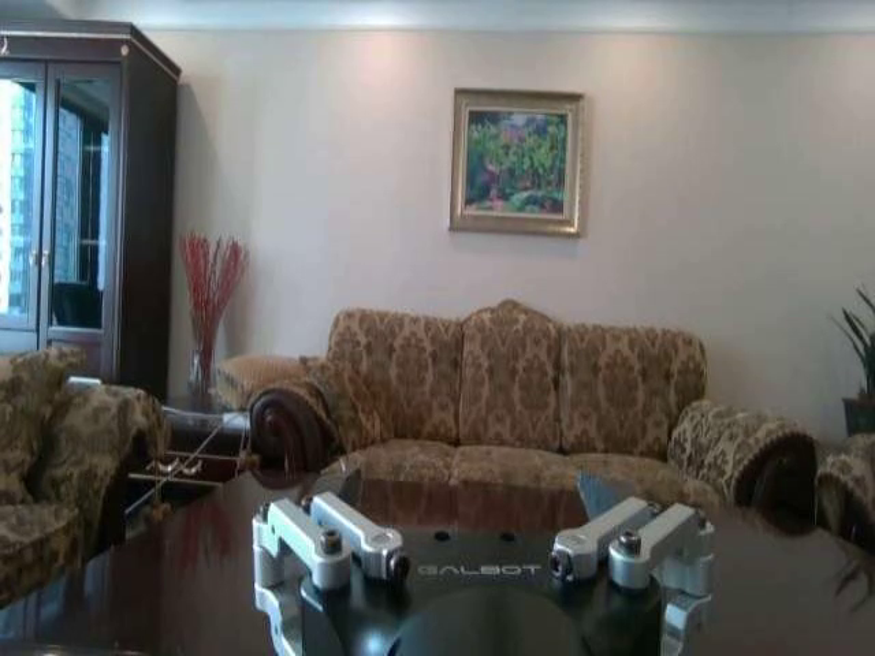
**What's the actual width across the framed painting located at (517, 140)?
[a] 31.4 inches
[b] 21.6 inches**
a

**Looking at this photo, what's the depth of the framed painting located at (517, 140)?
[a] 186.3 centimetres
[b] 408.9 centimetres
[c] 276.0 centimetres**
c

